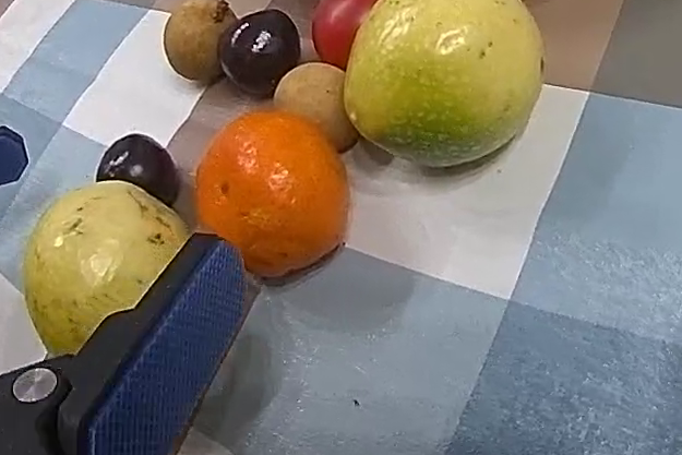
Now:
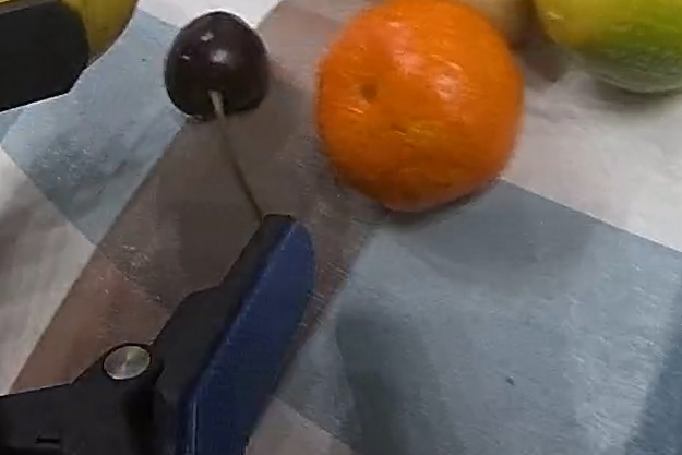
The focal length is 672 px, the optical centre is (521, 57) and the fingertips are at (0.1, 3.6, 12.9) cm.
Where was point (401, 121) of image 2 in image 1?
[246, 209]
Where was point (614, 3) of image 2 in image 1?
[389, 104]
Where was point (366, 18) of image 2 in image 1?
[225, 132]
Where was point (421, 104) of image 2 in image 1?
[258, 195]
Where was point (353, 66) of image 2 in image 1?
[213, 170]
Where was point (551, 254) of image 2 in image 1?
[384, 302]
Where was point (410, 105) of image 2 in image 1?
[251, 196]
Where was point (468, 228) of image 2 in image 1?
[320, 286]
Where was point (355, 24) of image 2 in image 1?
[219, 137]
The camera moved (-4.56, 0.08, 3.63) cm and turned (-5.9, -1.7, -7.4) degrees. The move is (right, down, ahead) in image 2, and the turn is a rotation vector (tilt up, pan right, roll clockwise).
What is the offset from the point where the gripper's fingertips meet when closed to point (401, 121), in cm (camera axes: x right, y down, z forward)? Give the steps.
Match in image 1: (246, 209)
Lens distortion: too large to triangulate
Depth ≈ 12.5 cm
Right of the camera = (x - centre x) × depth / focal length = (401 - 521) × 12.5 / 672 = -2.2 cm
Down from the camera = (y - centre y) × depth / focal length = (121 - 57) × 12.5 / 672 = 1.2 cm
Offset = (right, down, depth) - fingertips = (-2.2, 1.2, 12.5) - (0.1, 3.6, 12.9) = (-2.3, -2.4, -0.4) cm
Would closing now pinch that exact spot? no
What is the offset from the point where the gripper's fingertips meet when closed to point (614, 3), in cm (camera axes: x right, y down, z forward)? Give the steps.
Match in image 1: (389, 104)
Lens distortion: small
Corrected for the turn = (389, 104) rotated by (5.9, 1.7, 7.4) degrees = (409, 19)
Shift in x = 409 - 614 = -205 px
Pixels from centre = 409 - 521 = -112 px
Depth = (focal length × move right - pixels from centre × move ahead) / shift = (672 × (-4.56) - (-112) × 3.63) / (-205) = (-3064.32 - (-406.56)) / (-205) = -2657.76 / (-205) = 13.0 cm
Right of the camera = (x - centre x) × depth / focal length = (614 - 521) × 13.0 / 672 = 1.8 cm
Down from the camera = (y - centre y) × depth / focal length = (3 - 57) × 13.0 / 672 = -1.0 cm
Offset = (right, down, depth) - fingertips = (1.8, -1.0, 13.0) - (0.1, 3.6, 12.9) = (1.7, -4.6, 0.1) cm
Would closing now pinch that exact spot? no
